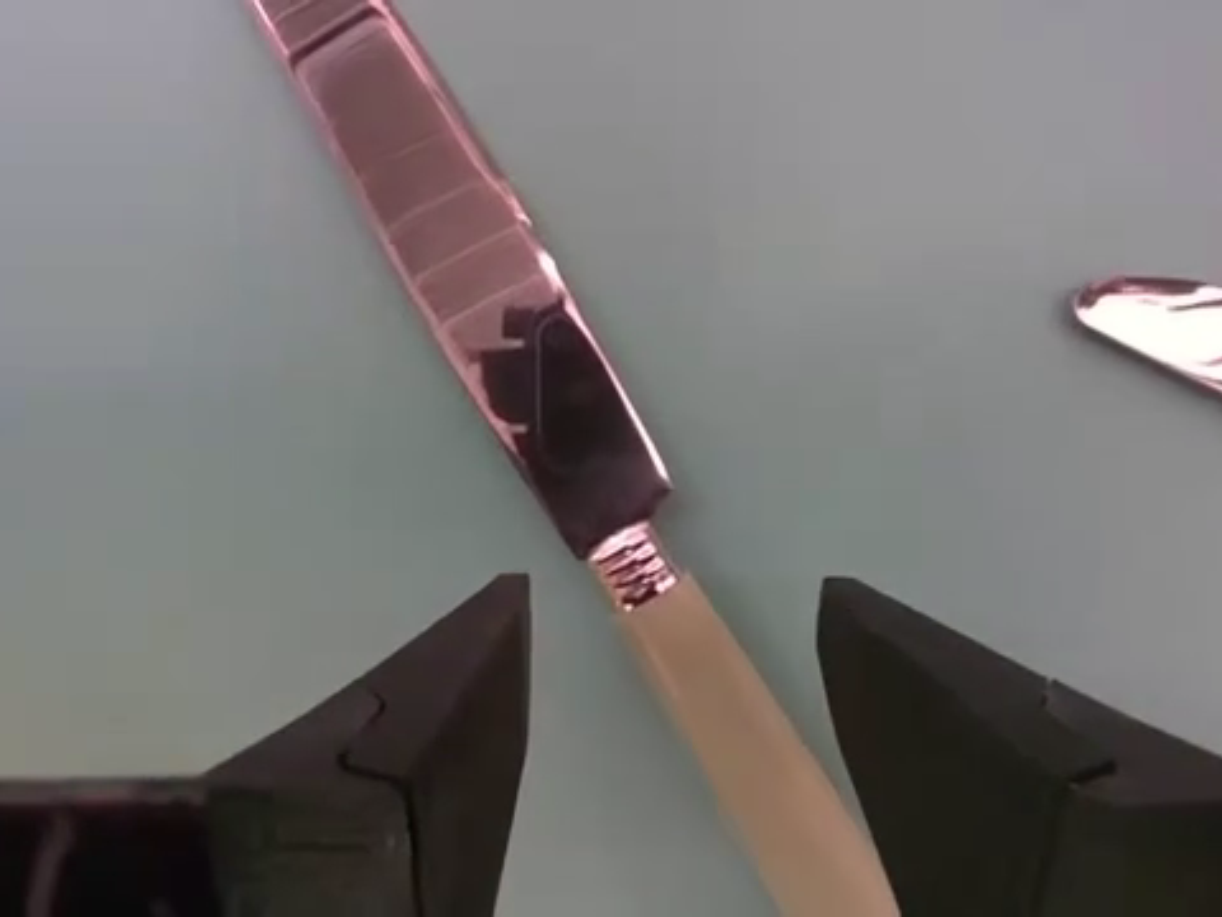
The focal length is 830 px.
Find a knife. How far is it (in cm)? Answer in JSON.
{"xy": [474, 266], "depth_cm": 10.8}
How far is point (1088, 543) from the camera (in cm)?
11.5
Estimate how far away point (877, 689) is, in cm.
8.7
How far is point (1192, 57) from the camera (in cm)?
10.4
